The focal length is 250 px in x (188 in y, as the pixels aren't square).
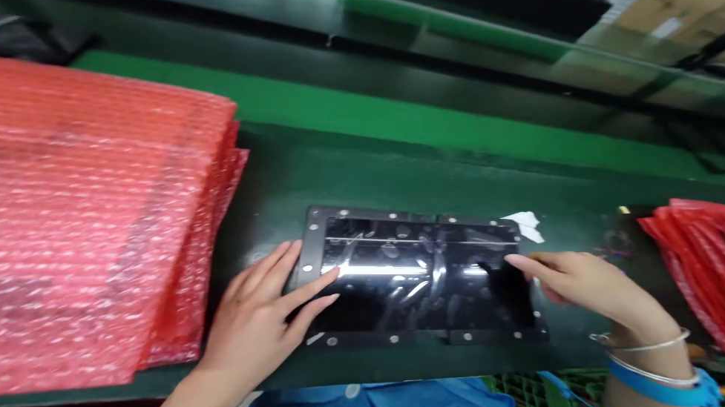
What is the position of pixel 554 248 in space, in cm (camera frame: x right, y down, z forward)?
(27.9, 8.7, 33.6)

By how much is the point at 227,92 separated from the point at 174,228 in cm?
34.4

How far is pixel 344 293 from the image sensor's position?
0.795 feet

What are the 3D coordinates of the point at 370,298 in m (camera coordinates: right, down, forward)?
(0.008, 0.129, 0.243)

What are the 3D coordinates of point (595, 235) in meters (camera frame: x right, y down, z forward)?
(0.372, 0.068, 0.368)

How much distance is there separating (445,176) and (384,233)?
155 millimetres

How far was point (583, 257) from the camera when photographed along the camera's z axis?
0.227 meters

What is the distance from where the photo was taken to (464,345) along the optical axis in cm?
23.8

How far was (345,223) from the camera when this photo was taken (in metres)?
0.286

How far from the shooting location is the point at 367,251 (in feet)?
0.889

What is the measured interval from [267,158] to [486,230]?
311mm

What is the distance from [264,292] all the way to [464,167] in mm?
342

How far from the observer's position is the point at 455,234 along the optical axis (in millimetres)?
292

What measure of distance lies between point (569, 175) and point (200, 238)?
0.536m

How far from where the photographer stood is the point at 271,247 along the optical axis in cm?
28.5

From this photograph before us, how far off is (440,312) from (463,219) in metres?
0.159

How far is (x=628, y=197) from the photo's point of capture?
1.372 ft

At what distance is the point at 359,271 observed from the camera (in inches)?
10.18
